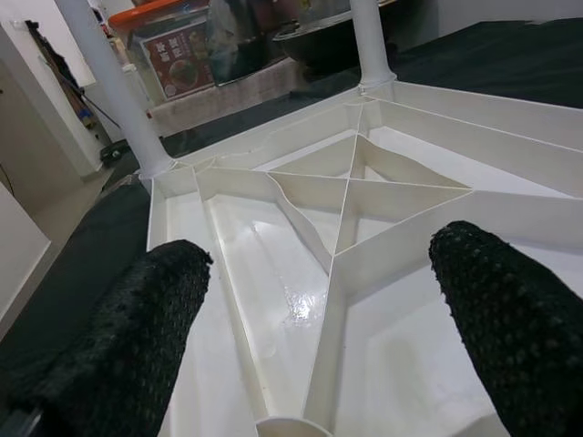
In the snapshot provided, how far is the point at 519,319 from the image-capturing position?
67 mm

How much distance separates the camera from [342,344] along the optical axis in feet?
0.644

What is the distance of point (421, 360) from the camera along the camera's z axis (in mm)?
175

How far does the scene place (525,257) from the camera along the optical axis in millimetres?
76

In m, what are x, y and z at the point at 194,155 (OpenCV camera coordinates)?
(-0.130, -0.078, 0.479)

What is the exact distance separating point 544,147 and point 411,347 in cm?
16.7

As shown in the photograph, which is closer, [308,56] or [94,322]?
[94,322]

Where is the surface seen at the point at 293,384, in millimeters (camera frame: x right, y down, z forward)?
(-1, 85, 189)

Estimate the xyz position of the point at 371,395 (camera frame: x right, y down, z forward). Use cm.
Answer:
(3.4, 8.1, 16.9)

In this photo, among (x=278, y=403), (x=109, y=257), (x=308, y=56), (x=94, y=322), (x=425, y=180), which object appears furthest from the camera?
(x=308, y=56)

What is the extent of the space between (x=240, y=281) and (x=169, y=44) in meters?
1.087

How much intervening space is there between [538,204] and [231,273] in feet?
0.673

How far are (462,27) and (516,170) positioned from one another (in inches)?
29.45

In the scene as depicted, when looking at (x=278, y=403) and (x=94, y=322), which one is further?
(x=278, y=403)

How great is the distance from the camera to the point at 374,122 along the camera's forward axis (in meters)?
0.459

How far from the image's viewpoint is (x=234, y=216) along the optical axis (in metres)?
0.367

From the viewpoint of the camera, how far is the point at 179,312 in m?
0.082

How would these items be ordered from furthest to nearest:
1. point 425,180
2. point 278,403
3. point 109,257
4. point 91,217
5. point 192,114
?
point 192,114 > point 91,217 > point 109,257 > point 425,180 > point 278,403

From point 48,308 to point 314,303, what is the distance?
25.7 cm

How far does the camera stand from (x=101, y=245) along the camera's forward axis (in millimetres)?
414

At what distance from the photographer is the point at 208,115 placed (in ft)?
3.987

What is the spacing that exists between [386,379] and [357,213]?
0.424 feet

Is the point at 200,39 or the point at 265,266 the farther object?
the point at 200,39
